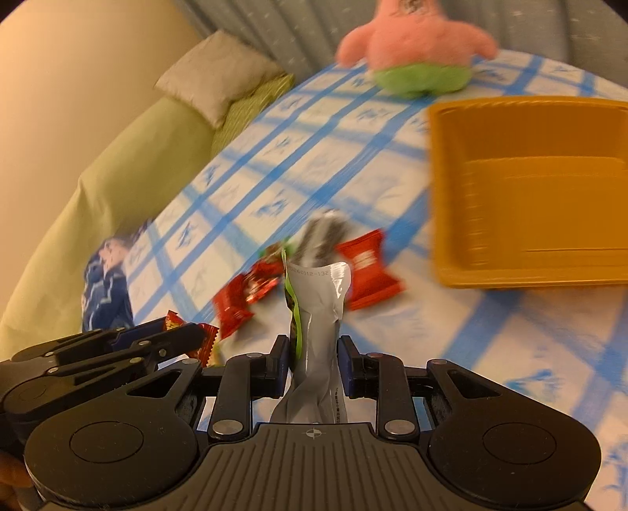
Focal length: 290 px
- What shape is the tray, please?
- Rectangular with rounded corners
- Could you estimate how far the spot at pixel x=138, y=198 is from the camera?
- Roughly 1123 millimeters.
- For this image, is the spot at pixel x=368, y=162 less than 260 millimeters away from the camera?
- no
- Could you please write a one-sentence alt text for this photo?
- A black gripper holds a shiny silver packet above a blue-and-white tablecloth with snacks, a tray and a plush toy.
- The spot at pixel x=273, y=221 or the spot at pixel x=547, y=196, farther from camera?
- Farther: the spot at pixel x=273, y=221
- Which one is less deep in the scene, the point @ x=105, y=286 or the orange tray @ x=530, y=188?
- The orange tray.
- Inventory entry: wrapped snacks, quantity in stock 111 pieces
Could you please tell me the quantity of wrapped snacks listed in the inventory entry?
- 111 pieces
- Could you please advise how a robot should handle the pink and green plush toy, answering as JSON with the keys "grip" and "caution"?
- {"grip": "close gently around the soft body", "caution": "avoid pulling or snagging the fabric"}
